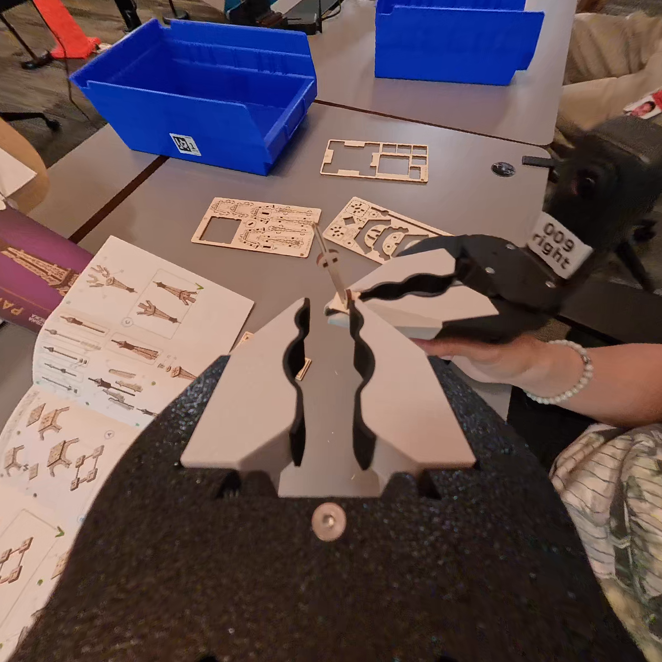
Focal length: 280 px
What's the camera depth reading for the spot at (530, 426)?
Roughly 30.9cm.

Which of the spot at (258, 89) or the spot at (178, 402) is the shorter distance from the camera?
The spot at (178, 402).

How far into the scene is the spot at (447, 50), counting from the camera?
Roughly 50.9cm.

Is the spot at (442, 19) located more distant from the camera compared to the spot at (32, 510)?
Yep.

What is the Euclidean distance between the spot at (258, 89) and the spot at (178, 402)?
Roughly 63.5cm.

Tell me the distance from the camera to the spot at (257, 352).
Roughly 9.7cm.

